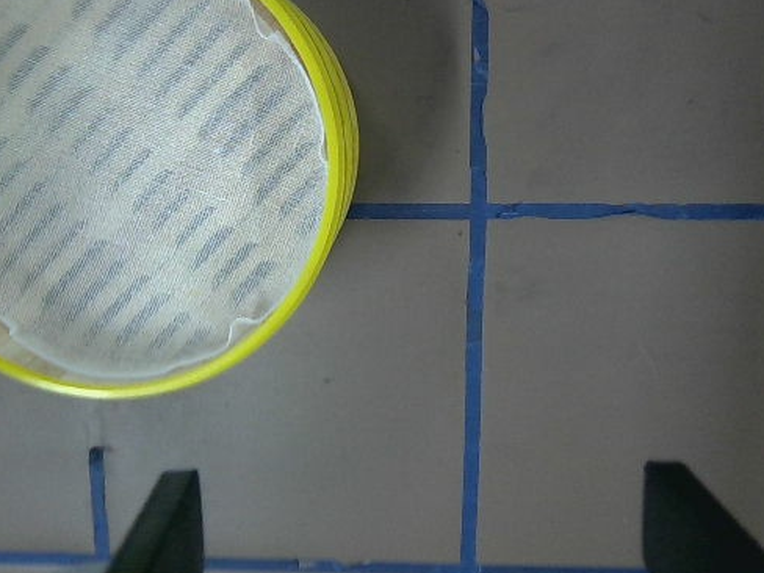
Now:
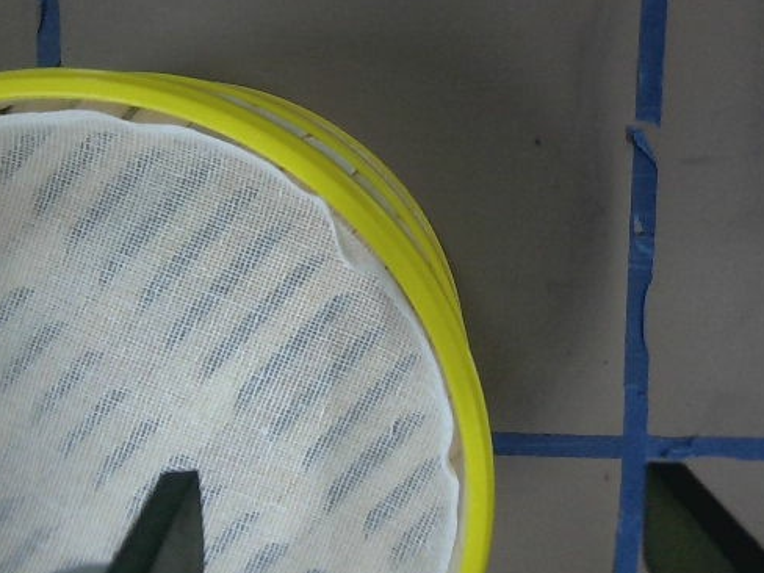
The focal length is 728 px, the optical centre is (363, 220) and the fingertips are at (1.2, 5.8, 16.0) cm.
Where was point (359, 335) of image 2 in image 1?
[273, 90]
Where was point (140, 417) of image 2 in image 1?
[140, 143]
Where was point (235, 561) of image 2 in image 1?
[202, 237]
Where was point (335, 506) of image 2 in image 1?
[262, 200]
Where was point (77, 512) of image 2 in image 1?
[101, 206]
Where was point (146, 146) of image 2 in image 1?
out of view
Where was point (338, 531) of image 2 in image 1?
[264, 216]
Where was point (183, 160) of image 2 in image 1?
out of view
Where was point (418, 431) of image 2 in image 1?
[311, 150]
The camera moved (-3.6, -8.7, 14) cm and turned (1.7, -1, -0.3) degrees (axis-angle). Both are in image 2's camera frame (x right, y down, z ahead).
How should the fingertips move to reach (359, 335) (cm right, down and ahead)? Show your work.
In image 1: (273, 90)
Lens distortion: small
Without the rotation = (273, 90) rotated by (-1.7, 1, 0.3) degrees = (287, 112)
Shift in y = 112 - 335 = -223 px
Pixels from centre = 112 - 220 = -108 px
Depth = (focal length * move down - pixels from centre * move ahead) / shift = (728 * (-8.7) - (-108) * 14) / (-223) = (-6333.6 - (-1512)) / (-223) = -4821.6 / (-223) = 21.6 cm
Right of the camera = (x - centre x) * depth / focal length = (359 - 363) * 21.6 / 728 = -0.1 cm
Down from the camera = (y - centre y) * depth / focal length = (335 - 220) * 21.6 / 728 = 3.4 cm
From the fingertips = (right, down, depth) - fingertips = (-0.1, 3.4, 21.6) - (1.2, 5.8, 16.0) = (-1.3, -2.4, 5.6) cm
Would closing now pinch that exact spot? no
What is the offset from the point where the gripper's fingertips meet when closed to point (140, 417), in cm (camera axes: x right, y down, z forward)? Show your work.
In image 1: (140, 143)
Lens distortion: small
Without the rotation = (140, 143) rotated by (-1.7, 1, 0.3) degrees = (155, 164)
Shift in y = 164 - 417 = -253 px
Pixels from centre = 164 - 220 = -56 px
Depth = (focal length * move down - pixels from centre * move ahead) / shift = (728 * (-8.7) - (-56) * 14) / (-253) = (-6333.6 - (-784)) / (-253) = -5549.6 / (-253) = 21.9 cm
Right of the camera = (x - centre x) * depth / focal length = (140 - 363) * 21.9 / 728 = -6.7 cm
Down from the camera = (y - centre y) * depth / focal length = (417 - 220) * 21.9 / 728 = 5.9 cm
From the fingertips = (right, down, depth) - fingertips = (-6.7, 5.9, 21.9) - (1.2, 5.8, 16.0) = (-7.9, 0.1, 5.9) cm
Would closing now pinch that exact spot? no
